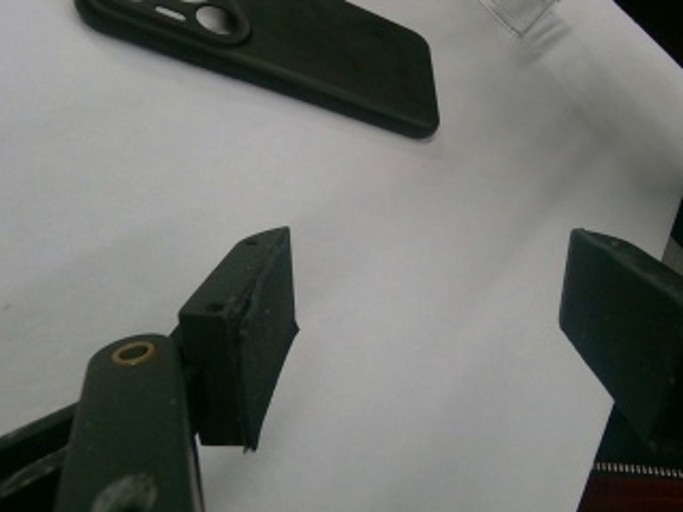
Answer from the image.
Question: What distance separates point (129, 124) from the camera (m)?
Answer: 0.177 metres.

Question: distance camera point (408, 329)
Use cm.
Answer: 18.3 centimetres.

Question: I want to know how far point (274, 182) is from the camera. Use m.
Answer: 0.190 metres.

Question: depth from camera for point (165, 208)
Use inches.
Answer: 6.6 inches.

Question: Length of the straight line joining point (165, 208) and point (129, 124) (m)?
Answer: 0.037 metres.

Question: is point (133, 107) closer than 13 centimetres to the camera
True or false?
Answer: False.

